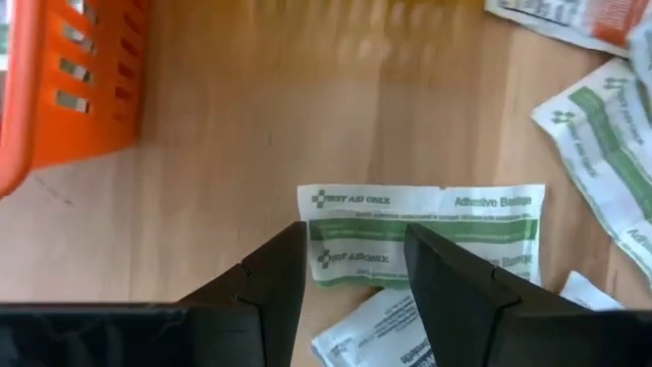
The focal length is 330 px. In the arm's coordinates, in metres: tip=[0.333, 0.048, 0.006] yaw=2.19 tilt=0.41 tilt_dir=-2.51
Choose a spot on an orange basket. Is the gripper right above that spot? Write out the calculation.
Orange basket: at (61, 87)
Spot straight below the gripper: (358, 243)
Gap right in the picture ≈ -0.065 m
Gap up in the picture ≈ 0.036 m
Picture right, in the arm's axes = (cos(yaw), sin(yaw)) = (cos(2.19), sin(2.19)) = (-0.580, 0.814)
Picture up, in the arm's axes = (-sin(yaw), cos(yaw)) = (-0.814, -0.580)
Move = gap right × picture right + gap up × picture up = -0.065 × (-0.580, 0.814) + 0.036 × (-0.814, -0.580) = (0.008, -0.074) m
Goal = tip + move = (0.333, 0.048) + (0.008, -0.074) = (0.341, -0.026) m
Length of the move = √(0.008² + (-0.074)²) = 0.074 m
Lined up (within 0.02 m)? 0.074 ≥ 0.02, so no
